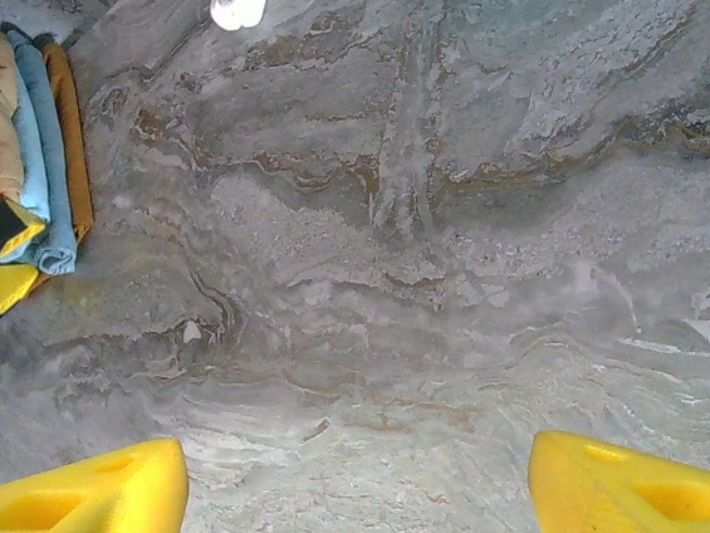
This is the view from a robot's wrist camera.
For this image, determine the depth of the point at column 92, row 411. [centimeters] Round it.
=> 47
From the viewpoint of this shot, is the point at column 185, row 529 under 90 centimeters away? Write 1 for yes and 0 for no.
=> 1
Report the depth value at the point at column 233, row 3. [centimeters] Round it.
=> 40
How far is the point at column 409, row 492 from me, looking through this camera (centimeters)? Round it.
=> 28
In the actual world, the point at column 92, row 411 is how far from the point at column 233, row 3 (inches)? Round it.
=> 15
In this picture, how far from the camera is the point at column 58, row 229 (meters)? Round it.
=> 0.51
